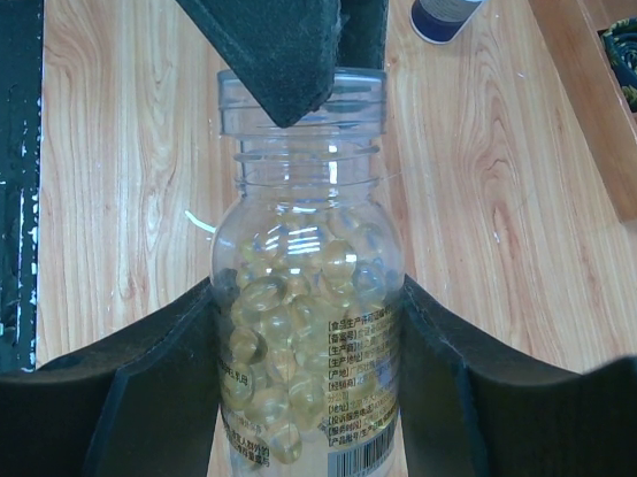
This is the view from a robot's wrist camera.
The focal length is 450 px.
Please report the distance between the lens and the spot at pixel (486, 278). A rough figure will do. Tell me briefly.
It's roughly 37 centimetres from the lens.
Roughly how far is the spot at pixel (274, 227) from the spot at pixel (486, 278) in the actual scene? A rough figure will do. Tell me briefly.
I get 31 centimetres.
the camera and the spot at pixel (429, 392) less than 3.7 centimetres apart? (Y/N)
N
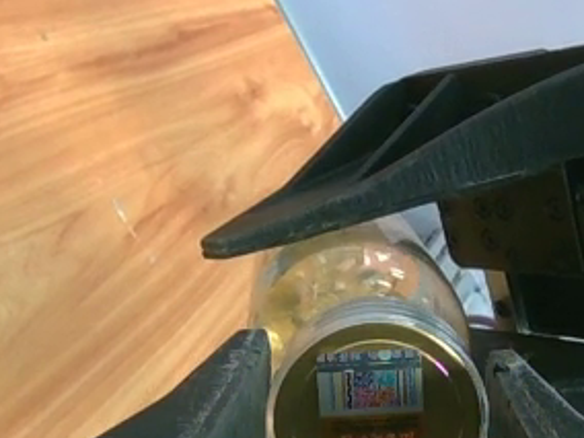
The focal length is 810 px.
Please report the distance between the lens and the spot at pixel (77, 410). A rough figure will do. Tell me briefly.
It's roughly 39 centimetres from the lens.
Roughly how far is the spot at pixel (38, 428) from the spot at pixel (77, 410) in the actual scene? A rough figure will do. Tell me briefly.
I get 2 centimetres.
the camera and the spot at pixel (97, 313) less than 70 centimetres apart? (Y/N)
Y
